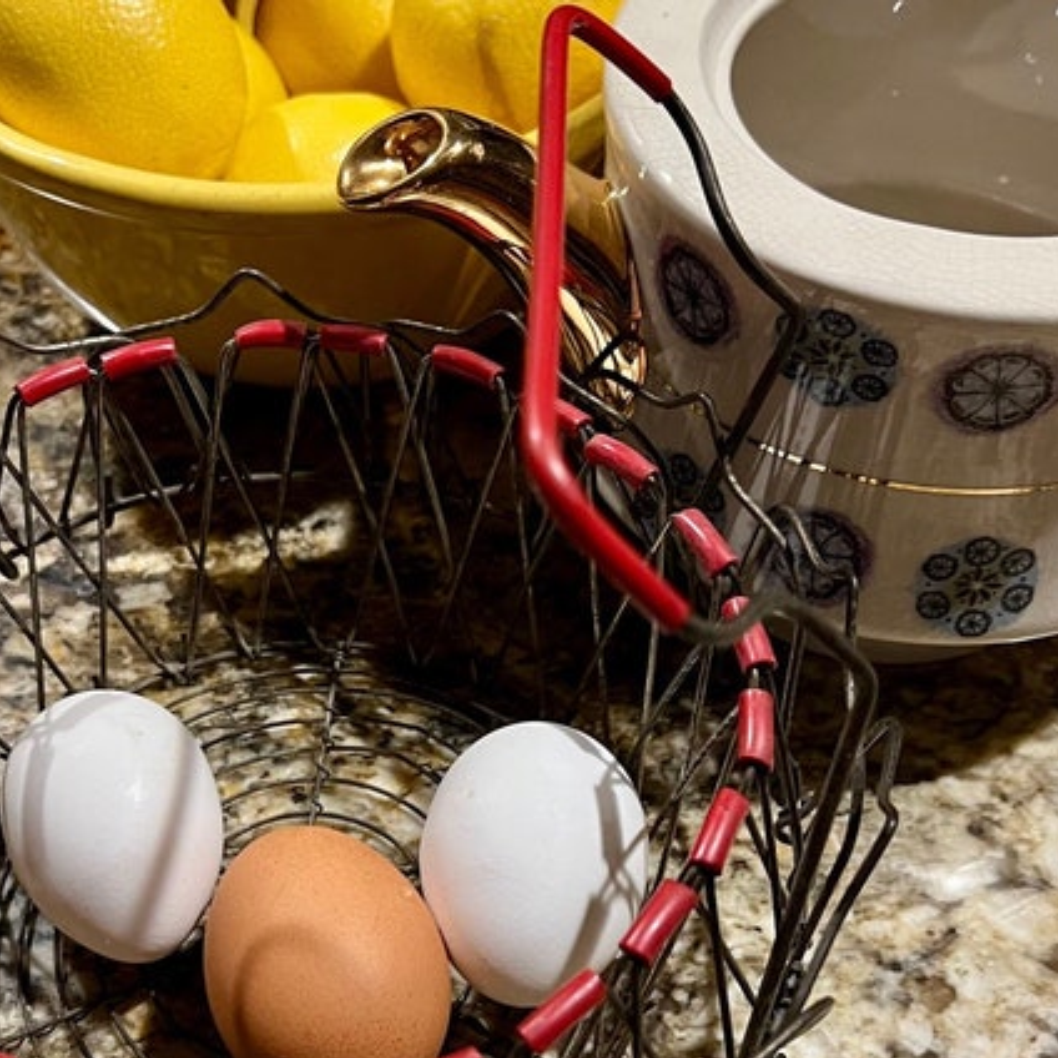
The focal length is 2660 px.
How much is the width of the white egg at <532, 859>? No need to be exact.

4 centimeters

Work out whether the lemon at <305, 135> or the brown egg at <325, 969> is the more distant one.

the lemon

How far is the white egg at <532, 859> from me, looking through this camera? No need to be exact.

49 centimeters

